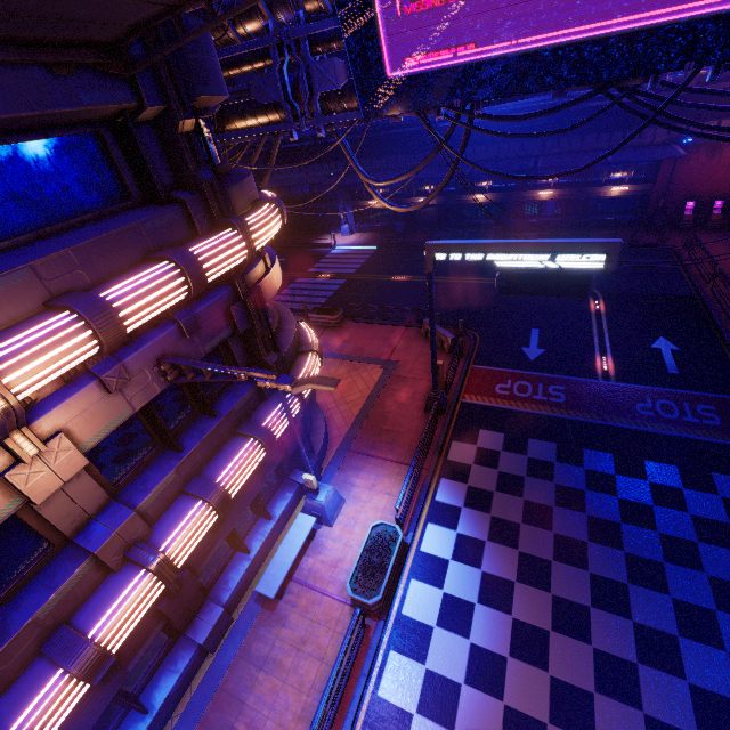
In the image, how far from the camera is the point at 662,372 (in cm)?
1587

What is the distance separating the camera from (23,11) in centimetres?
416

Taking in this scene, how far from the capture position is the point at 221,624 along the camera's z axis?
989 cm

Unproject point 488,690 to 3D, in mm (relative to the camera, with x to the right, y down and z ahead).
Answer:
(2885, 7591, 8508)

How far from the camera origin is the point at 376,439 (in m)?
14.9

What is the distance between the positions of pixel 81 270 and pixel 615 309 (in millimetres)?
23406

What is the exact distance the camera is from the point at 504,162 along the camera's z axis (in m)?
27.6

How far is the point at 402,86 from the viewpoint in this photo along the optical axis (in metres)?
10.0

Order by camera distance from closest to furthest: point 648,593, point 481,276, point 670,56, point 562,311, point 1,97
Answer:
point 1,97 → point 670,56 → point 648,593 → point 562,311 → point 481,276

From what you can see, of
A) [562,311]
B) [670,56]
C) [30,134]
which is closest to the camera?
[30,134]

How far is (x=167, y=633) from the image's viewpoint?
917cm

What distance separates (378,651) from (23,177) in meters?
12.3

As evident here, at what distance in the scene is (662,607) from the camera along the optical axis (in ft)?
30.5

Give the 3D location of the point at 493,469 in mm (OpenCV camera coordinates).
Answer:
(4653, 3784, 13234)

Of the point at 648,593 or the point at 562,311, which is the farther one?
the point at 562,311

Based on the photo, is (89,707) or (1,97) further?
(89,707)

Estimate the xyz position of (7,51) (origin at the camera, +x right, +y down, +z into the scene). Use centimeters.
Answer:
(-452, -395, 461)

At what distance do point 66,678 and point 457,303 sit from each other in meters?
22.4

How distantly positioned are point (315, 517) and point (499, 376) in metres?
10.4

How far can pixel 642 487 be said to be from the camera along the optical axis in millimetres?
11867

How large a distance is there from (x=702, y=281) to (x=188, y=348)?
26.9 m

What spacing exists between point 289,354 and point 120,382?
17.5ft

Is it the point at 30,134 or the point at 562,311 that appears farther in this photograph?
the point at 562,311
